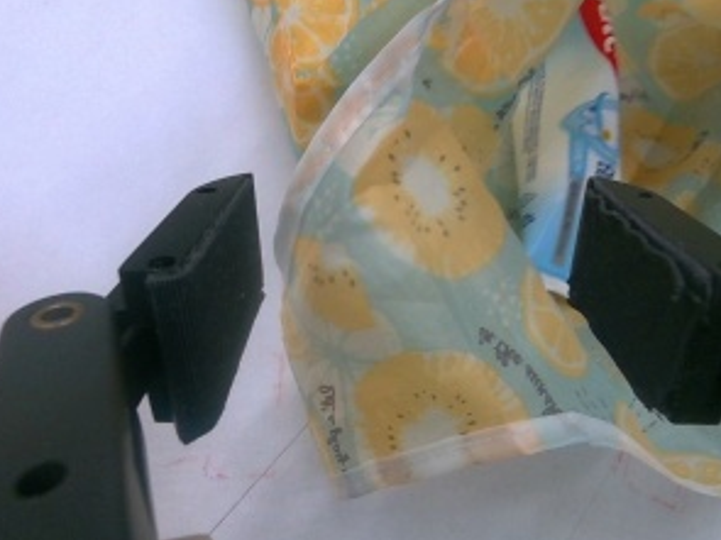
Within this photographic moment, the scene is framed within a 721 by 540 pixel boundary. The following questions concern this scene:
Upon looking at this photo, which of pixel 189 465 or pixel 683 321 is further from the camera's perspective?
pixel 189 465

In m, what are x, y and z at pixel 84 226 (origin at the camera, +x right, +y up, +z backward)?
(-0.109, 0.018, -0.215)

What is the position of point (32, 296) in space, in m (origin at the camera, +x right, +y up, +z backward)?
(-0.121, -0.010, -0.202)

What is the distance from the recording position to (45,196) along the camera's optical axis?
0.219m

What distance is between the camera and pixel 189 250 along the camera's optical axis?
0.084m

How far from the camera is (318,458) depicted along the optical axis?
0.604ft

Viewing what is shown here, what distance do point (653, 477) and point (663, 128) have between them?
0.468ft

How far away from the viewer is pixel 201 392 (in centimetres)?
8.6

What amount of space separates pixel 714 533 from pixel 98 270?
24.3 cm

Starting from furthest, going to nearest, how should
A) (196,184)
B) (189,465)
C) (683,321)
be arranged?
1. (196,184)
2. (189,465)
3. (683,321)

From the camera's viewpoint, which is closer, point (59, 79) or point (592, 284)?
point (592, 284)

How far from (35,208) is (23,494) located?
19.7 centimetres

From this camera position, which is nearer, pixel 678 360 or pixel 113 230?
pixel 678 360

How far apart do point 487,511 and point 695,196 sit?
155mm

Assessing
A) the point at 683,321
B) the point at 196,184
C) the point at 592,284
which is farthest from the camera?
the point at 196,184

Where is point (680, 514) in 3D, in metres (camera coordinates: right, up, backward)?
(0.113, -0.086, -0.181)

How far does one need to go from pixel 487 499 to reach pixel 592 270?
110mm

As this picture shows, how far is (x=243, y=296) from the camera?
10.3 centimetres

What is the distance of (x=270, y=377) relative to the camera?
0.638 feet

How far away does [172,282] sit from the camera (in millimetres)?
77

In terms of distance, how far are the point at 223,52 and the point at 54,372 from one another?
0.224 m

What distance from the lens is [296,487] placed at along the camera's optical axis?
18.0 cm

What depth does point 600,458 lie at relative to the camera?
18.8cm
